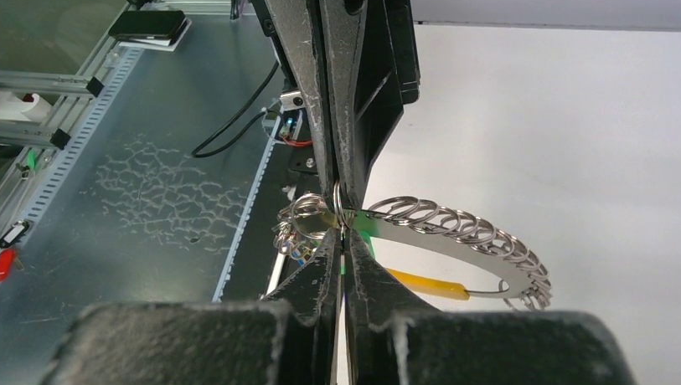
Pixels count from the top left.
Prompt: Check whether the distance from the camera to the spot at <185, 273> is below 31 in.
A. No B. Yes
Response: B

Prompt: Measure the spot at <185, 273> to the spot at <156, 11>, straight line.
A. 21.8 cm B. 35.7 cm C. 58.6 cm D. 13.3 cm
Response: C

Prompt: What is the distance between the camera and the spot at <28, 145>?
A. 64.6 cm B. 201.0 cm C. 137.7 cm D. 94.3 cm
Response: A

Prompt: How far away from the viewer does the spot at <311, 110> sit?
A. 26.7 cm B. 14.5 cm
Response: B

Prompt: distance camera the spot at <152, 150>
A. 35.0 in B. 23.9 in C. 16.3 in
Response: B

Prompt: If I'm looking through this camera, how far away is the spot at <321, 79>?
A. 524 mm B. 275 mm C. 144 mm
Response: C

